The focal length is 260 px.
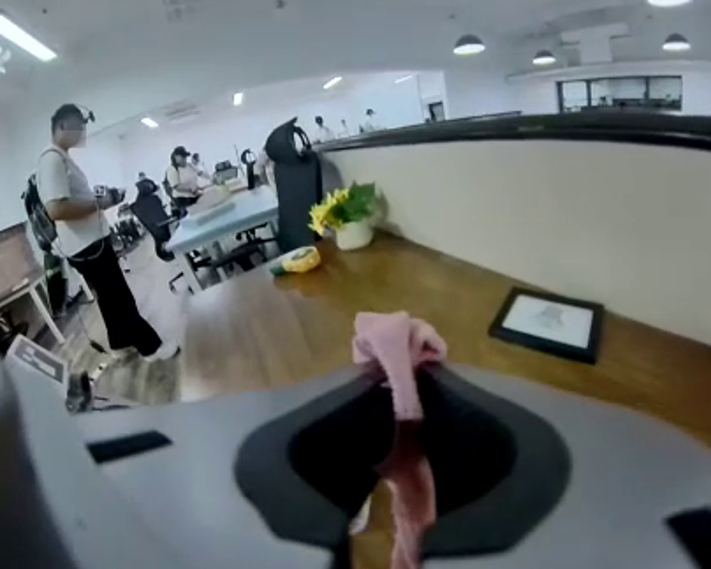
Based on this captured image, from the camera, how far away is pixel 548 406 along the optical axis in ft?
0.199

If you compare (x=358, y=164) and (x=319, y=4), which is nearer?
(x=358, y=164)

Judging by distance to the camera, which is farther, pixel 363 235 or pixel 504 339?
pixel 363 235

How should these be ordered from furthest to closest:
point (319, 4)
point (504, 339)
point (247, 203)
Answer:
point (319, 4), point (247, 203), point (504, 339)

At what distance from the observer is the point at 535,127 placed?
28.9cm

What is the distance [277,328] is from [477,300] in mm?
389

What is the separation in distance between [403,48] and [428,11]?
83.5 cm

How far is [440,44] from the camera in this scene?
339.1cm

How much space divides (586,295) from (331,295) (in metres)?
0.494

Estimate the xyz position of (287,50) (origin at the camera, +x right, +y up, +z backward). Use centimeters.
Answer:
(-116.6, 326.9, -296.9)

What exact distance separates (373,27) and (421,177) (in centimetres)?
443.5

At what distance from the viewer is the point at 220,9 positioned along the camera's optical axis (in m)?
2.349

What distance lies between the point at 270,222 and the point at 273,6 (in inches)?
140.41

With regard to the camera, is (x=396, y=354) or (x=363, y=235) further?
(x=363, y=235)

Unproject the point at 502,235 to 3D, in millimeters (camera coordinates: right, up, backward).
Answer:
(269, 84, -434)

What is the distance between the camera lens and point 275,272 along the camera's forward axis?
751 mm

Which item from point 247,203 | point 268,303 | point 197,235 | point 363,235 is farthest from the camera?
point 247,203

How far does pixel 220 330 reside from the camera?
23.44 inches

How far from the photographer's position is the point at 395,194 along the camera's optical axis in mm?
694

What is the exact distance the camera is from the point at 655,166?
166 millimetres

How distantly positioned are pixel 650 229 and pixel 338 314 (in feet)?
1.735

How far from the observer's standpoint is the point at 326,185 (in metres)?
1.136

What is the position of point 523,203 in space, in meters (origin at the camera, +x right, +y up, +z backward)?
(0.273, 0.126, -0.364)
